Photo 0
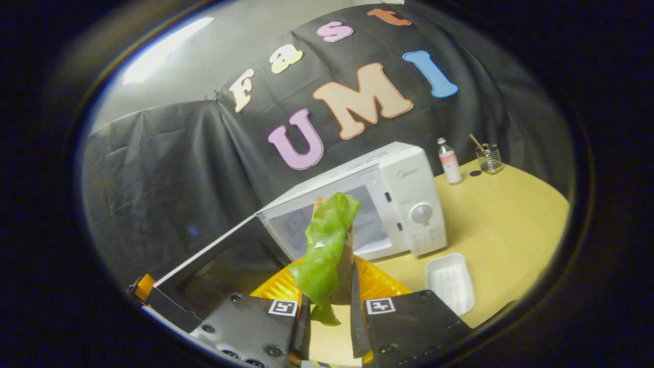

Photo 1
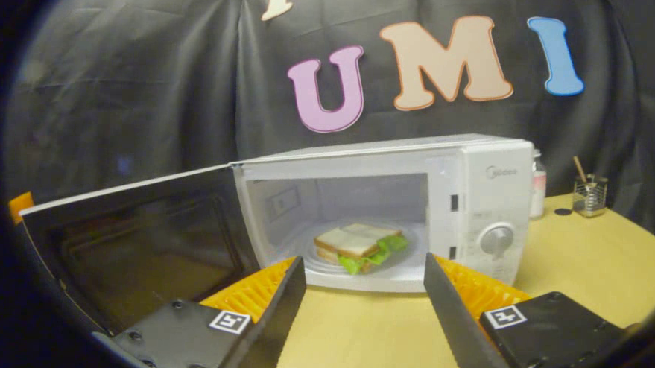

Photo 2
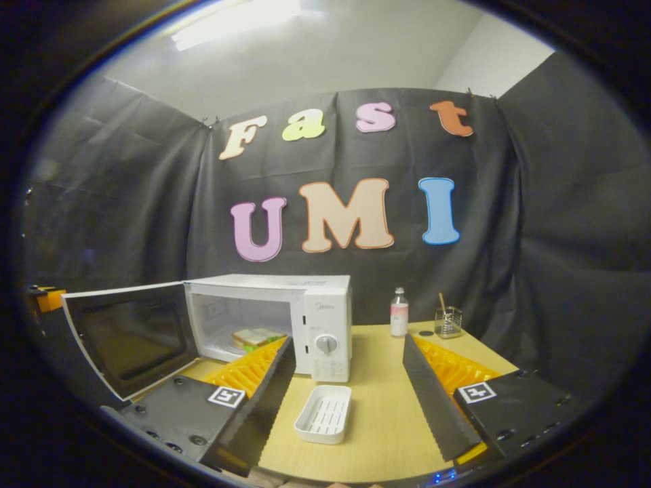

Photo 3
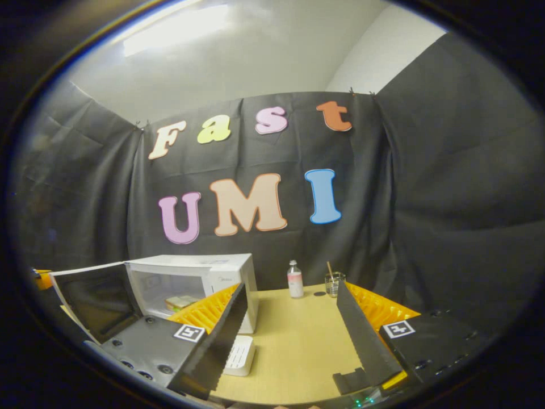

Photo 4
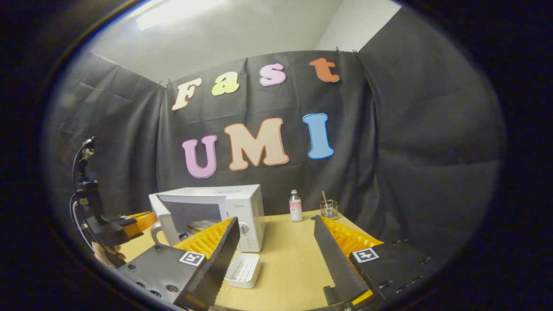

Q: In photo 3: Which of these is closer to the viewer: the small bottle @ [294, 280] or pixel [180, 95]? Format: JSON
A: {"value": "small bottle @ [294, 280]"}
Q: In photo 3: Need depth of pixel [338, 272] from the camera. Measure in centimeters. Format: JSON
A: {"value_cm": 72.7}
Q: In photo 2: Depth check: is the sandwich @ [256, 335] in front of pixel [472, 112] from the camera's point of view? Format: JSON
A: {"value": true}
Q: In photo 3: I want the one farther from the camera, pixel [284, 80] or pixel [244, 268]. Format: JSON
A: {"value": "pixel [284, 80]"}
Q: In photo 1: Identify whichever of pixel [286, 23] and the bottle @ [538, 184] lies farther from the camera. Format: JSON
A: {"value": "pixel [286, 23]"}
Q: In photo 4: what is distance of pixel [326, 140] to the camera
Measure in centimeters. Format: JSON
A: {"value_cm": 88.1}
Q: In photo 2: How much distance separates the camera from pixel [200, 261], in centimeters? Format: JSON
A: {"value_cm": 102.2}
